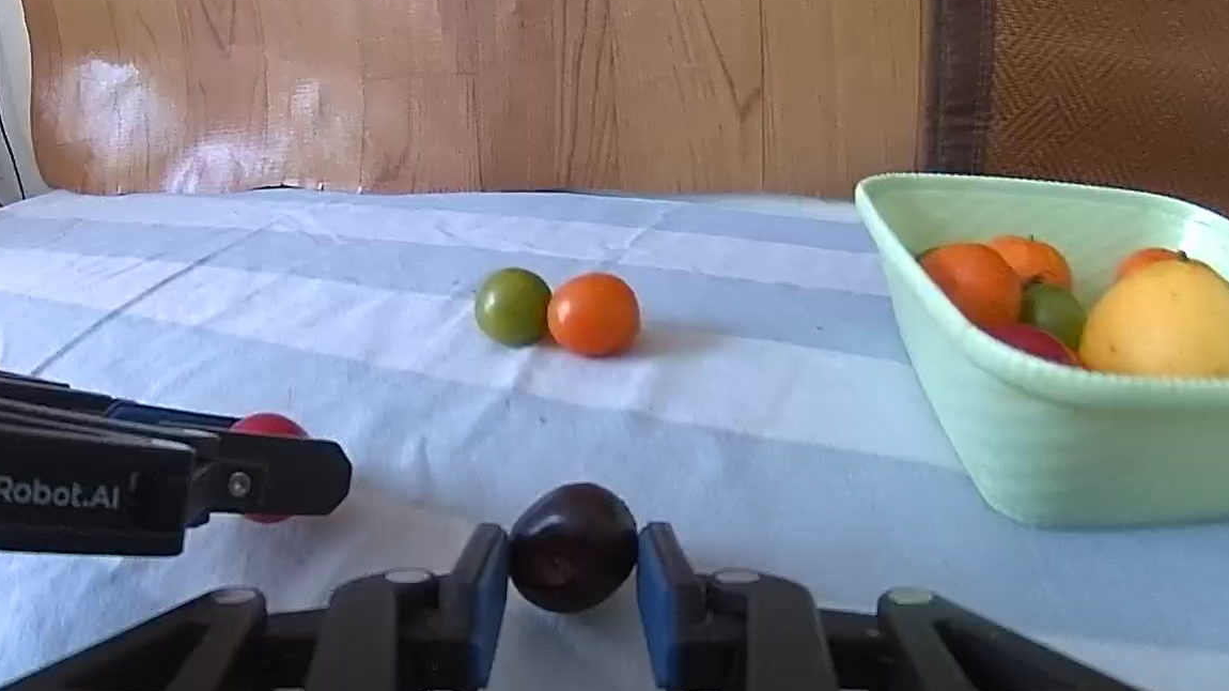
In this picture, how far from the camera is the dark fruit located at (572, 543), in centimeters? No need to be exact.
About 14 cm.

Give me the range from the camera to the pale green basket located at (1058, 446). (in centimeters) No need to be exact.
Somewhere near 16 cm.

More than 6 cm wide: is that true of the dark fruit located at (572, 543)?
No

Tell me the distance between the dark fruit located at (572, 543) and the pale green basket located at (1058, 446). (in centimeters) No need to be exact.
roughly 11 cm

